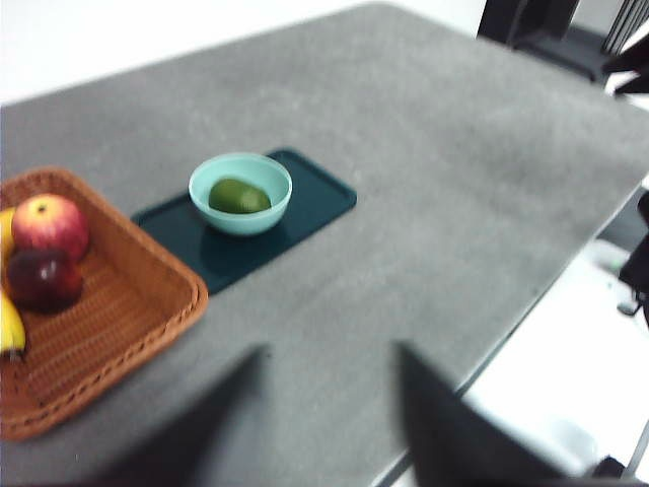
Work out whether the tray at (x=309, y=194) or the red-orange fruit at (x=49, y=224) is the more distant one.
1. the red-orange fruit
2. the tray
2. the tray
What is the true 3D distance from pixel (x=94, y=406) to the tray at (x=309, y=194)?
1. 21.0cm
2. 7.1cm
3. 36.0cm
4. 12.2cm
3. 36.0cm
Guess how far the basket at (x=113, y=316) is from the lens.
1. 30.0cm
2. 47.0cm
2. 47.0cm
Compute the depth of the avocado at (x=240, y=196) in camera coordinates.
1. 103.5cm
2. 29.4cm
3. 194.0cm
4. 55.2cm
4. 55.2cm
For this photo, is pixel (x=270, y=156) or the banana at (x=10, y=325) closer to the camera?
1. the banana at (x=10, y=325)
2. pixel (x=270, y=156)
1. the banana at (x=10, y=325)
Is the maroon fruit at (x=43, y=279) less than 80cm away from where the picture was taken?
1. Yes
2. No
1. Yes
